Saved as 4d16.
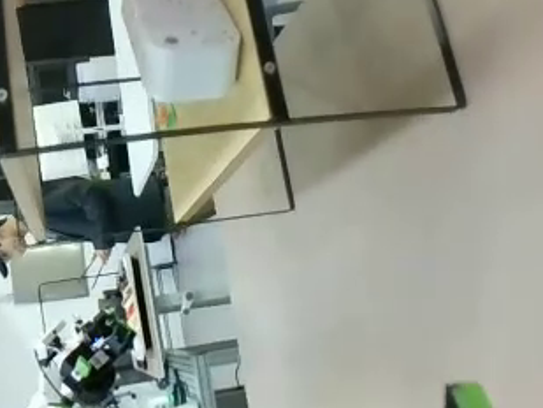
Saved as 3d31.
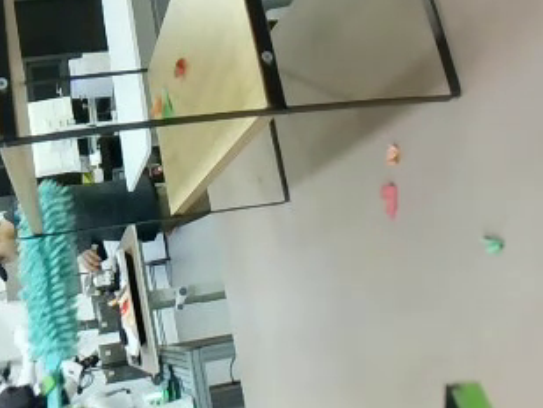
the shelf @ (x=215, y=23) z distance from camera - 0.509 m
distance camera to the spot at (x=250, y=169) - 0.999 m
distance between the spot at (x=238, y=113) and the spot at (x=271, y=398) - 0.710 m
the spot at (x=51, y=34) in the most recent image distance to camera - 5.674 m
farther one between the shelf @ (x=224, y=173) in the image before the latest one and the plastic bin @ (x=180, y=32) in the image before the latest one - The shelf
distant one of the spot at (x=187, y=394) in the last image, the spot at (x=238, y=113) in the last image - The spot at (x=187, y=394) in the last image
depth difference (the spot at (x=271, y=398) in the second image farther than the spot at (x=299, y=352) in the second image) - 0.146 m
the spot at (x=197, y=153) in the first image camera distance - 0.626 m
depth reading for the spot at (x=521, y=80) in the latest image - 0.415 m
